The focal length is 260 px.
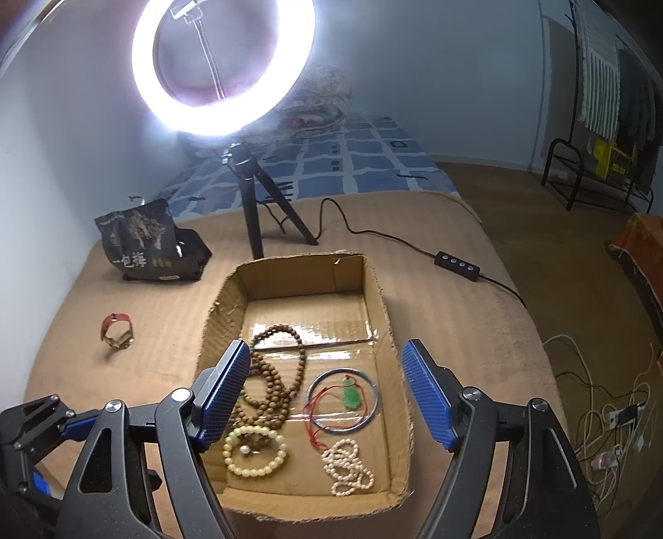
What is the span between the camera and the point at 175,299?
36.5 centimetres

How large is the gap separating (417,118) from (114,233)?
1585mm

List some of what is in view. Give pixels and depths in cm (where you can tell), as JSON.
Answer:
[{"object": "shallow cardboard box", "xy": [392, 332]}, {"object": "cream bead bracelet", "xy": [255, 452]}, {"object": "small pearl strand", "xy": [348, 469]}, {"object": "red-strap watch", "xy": [118, 330], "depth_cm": 32.5}, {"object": "dark snack bag", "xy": [145, 245], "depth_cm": 36.0}, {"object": "black tripod", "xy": [253, 199], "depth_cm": 32.3}]

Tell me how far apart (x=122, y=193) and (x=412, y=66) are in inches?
61.09

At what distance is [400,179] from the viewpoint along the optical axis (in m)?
0.584

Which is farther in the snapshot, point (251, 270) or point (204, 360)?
point (251, 270)

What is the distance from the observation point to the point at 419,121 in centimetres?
128.0

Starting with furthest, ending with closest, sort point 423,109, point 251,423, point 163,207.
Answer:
point 423,109 → point 163,207 → point 251,423

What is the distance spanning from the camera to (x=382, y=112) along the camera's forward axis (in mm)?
1264

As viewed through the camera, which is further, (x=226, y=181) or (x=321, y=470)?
(x=226, y=181)

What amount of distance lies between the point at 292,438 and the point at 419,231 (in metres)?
0.366

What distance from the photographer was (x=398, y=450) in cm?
16.2

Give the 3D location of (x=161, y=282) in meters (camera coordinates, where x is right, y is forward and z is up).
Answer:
(-0.303, 0.399, -0.012)

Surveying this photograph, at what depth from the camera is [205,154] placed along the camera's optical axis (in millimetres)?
981

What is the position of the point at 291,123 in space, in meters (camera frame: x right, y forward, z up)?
(-0.147, 0.925, 0.638)

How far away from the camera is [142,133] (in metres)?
0.672

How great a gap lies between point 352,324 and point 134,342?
0.336 m

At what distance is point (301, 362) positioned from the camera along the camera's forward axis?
26.2cm
